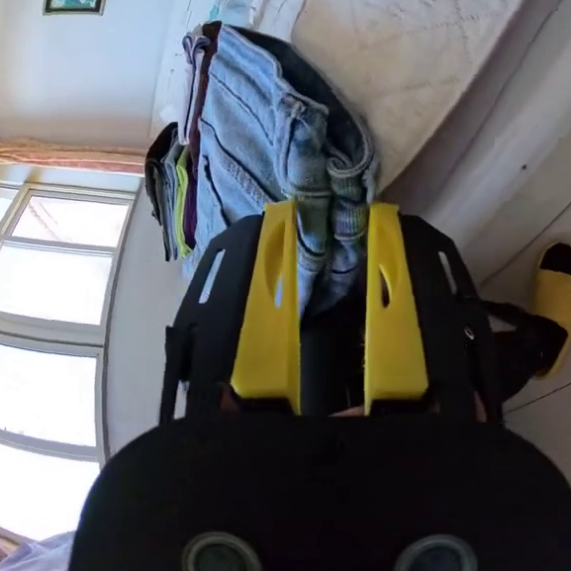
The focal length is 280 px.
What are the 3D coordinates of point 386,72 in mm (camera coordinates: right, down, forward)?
(47, -107, 107)

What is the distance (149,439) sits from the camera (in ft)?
0.183

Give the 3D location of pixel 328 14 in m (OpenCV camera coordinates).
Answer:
(0.021, -0.191, 0.136)

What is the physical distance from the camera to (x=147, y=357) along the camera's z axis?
5.269 feet

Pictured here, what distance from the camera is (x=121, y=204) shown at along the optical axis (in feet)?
7.953

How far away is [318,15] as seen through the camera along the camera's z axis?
148 millimetres

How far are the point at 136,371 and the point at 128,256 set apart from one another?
83.0 centimetres

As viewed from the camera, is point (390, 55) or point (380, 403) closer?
point (380, 403)

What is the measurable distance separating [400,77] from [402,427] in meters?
0.143

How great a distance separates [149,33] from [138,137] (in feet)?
3.133

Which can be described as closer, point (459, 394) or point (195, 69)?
point (459, 394)

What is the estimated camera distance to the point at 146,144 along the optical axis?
7.434ft

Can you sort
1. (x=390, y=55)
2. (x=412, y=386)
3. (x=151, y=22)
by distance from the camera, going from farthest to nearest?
(x=151, y=22) → (x=390, y=55) → (x=412, y=386)

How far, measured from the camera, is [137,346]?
162.2 centimetres

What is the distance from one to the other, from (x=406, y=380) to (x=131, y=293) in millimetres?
2034

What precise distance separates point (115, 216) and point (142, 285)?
101.4 cm

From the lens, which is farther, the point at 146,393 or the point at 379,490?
the point at 146,393

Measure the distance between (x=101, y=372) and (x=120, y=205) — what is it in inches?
64.74

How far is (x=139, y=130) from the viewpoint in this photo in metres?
2.180

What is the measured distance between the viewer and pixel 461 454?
1.70 inches

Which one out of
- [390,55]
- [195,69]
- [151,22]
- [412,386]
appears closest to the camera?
[412,386]

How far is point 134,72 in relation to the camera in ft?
5.756

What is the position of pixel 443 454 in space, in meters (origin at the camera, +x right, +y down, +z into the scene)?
(0.029, 0.035, 0.044)
